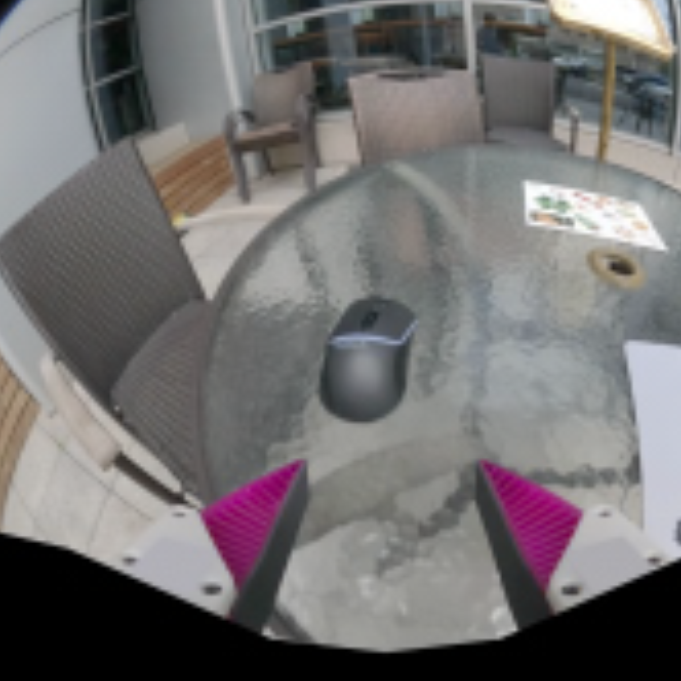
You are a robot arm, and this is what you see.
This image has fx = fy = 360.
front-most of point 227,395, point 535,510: point 535,510
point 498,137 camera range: 1.7m
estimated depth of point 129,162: 0.7m
